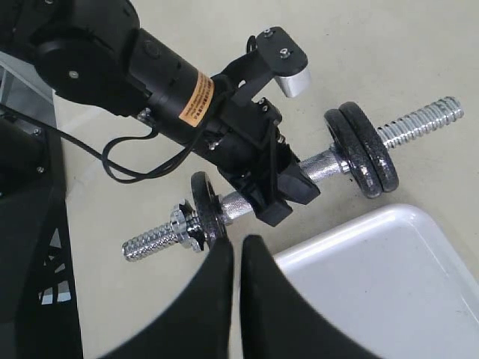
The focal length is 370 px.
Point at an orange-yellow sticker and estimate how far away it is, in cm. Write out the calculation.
Position in the image: (193, 112)
Opposite edges: (188, 123), (208, 77)
Apparent size = sqrt((208 - 188)^2 + (123 - 77)^2) = 50 px
Actual size ≈ 3.8 cm
Depth = focal length * actual size / apparent size = 370 * 3.8 / 50 = 28.1 cm
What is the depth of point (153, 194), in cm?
47.6
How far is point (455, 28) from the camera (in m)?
0.454
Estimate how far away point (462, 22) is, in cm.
45.5
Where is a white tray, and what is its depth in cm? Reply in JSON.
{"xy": [385, 276], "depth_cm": 34.7}
